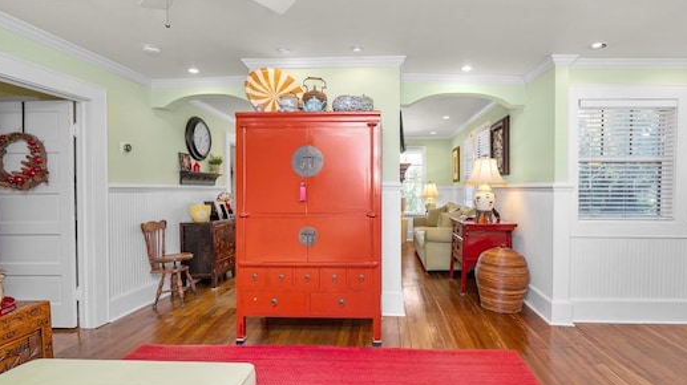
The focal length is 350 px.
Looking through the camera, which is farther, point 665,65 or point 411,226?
point 411,226

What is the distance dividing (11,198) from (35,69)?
118cm

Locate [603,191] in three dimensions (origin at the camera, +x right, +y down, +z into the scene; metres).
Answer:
(2.48, -0.01, 3.14)

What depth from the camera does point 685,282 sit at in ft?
9.76

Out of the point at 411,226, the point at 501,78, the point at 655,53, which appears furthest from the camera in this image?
the point at 411,226

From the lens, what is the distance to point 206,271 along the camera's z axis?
172 inches

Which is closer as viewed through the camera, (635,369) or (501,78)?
(635,369)

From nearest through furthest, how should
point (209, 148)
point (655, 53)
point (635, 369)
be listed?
point (635, 369) → point (655, 53) → point (209, 148)

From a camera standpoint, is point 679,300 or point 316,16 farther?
point 679,300

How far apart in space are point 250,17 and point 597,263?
11.8 ft

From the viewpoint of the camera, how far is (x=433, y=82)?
3640 mm

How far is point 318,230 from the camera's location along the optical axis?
108 inches

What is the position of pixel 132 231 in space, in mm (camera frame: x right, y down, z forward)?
(-2113, 397, 3779)

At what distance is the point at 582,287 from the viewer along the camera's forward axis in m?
3.11

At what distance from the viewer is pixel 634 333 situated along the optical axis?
2.77m

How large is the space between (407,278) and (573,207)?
228 centimetres

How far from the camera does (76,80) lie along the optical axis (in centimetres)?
318

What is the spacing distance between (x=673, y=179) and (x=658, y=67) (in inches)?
41.5

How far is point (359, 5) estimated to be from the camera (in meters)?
2.29

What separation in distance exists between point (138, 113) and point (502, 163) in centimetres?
413

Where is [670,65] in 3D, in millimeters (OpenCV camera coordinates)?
(3009, -1168, 2983)

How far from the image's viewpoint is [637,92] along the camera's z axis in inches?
119

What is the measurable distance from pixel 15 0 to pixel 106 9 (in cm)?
50
